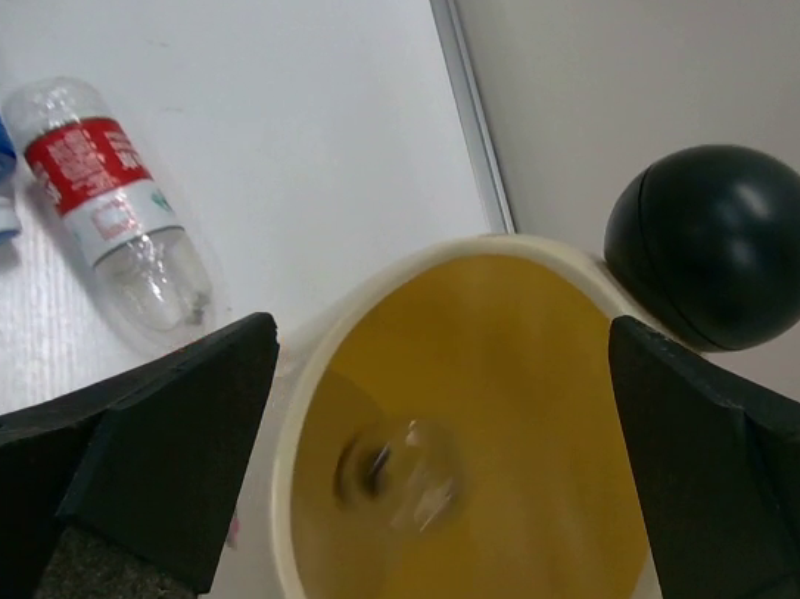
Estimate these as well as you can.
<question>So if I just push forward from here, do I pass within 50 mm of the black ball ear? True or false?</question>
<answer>False.</answer>
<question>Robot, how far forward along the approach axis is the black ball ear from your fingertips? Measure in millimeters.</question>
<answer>37</answer>
